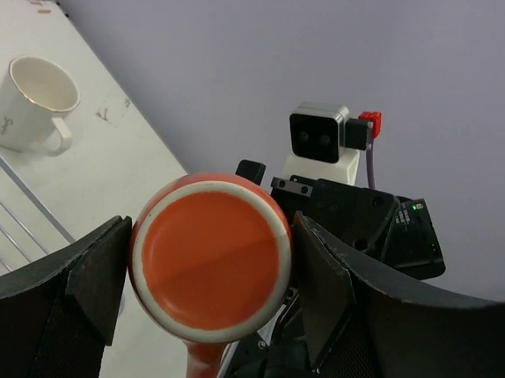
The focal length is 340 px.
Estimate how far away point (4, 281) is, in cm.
8.2
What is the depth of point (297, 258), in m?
0.134
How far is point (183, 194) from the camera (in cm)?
12.3
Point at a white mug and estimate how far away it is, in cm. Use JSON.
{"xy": [42, 112], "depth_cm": 39.5}
